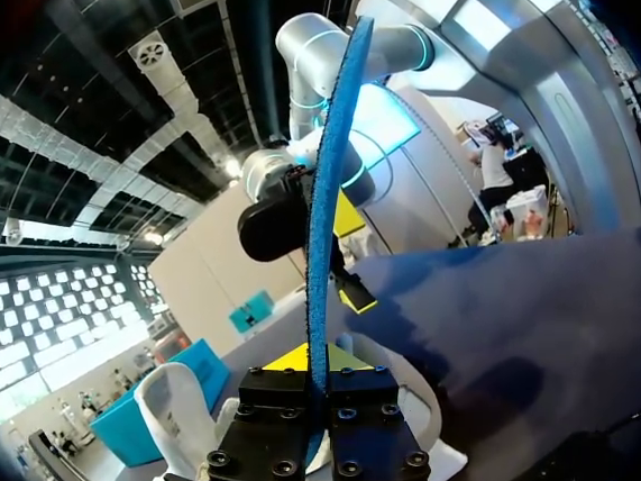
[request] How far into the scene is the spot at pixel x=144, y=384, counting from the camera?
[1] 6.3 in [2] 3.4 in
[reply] 2
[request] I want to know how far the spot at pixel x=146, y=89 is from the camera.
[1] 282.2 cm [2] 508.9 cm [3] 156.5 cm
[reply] 1
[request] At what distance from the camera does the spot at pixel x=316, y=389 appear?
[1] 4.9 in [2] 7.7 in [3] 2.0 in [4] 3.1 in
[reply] 4
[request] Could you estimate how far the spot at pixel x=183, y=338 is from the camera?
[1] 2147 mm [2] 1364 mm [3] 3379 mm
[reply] 3
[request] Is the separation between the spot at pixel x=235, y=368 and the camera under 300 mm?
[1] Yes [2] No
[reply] 2
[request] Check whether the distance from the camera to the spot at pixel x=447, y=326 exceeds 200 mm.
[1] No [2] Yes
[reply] 2
